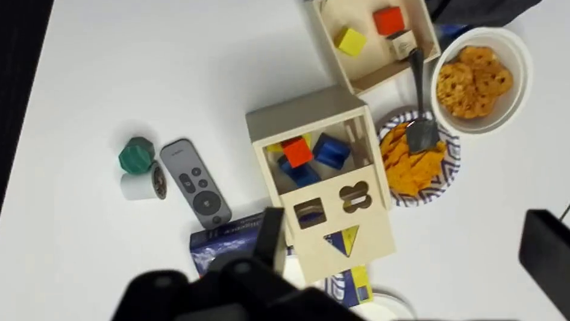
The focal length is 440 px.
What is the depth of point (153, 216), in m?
0.642
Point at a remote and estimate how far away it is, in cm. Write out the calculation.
Position in the image: (195, 183)
Opposite edges: (170, 142), (221, 223)
Size in pixels = √((221 − 170)² + (223 − 142)²) = 96 px
True size ≈ 13.9 cm
Depth = focal length × true size / size in pixels = 440 × 13.9 / 96 = 63.7 cm
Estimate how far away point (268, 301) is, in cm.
9.7
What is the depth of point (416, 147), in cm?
65.5
